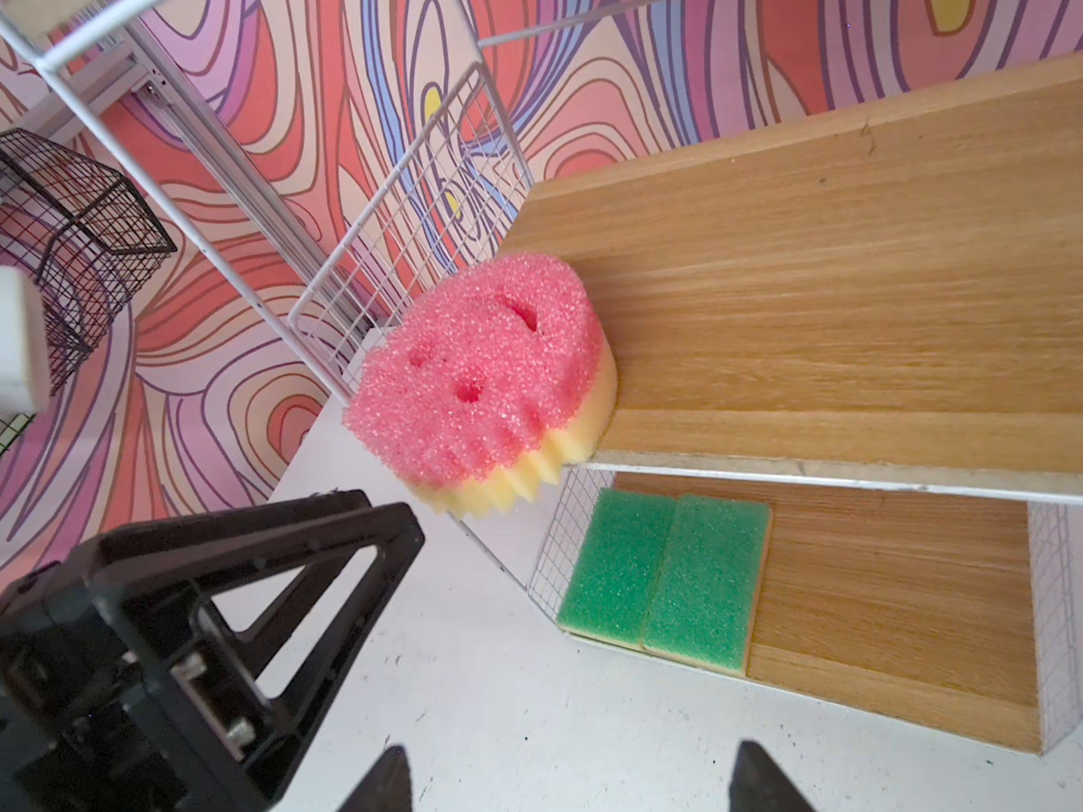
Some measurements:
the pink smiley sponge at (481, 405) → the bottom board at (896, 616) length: 31.1 cm
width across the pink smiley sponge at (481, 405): 9.4 cm
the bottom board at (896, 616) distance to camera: 35.4 cm
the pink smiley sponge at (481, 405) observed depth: 19.7 cm
